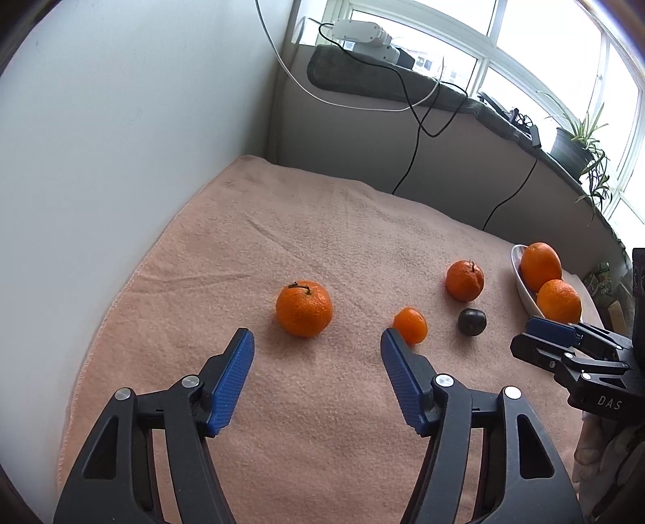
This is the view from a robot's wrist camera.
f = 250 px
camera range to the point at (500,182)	39.9 centimeters
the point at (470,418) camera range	5.2 centimeters
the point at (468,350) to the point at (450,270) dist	8.0 centimeters
